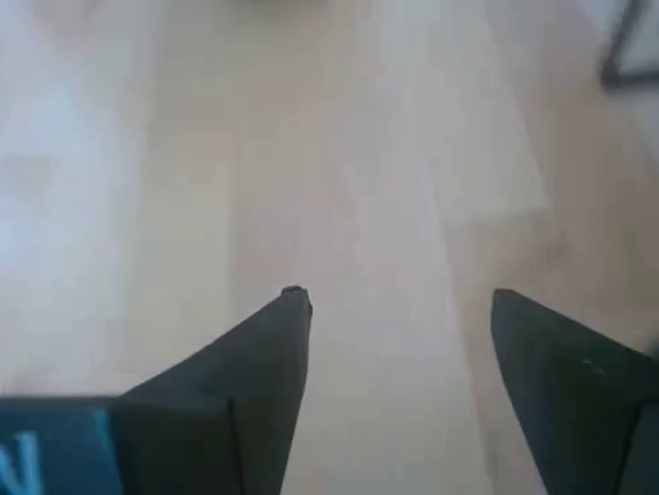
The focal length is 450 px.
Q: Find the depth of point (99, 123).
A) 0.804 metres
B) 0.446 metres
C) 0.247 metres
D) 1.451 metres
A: C
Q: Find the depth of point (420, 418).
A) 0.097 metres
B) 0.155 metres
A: B
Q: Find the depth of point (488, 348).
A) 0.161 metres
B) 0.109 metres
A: A
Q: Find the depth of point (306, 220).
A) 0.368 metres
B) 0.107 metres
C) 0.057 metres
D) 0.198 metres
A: D
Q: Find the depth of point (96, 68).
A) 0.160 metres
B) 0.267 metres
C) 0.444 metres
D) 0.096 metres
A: B
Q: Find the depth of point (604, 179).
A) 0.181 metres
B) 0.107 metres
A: A
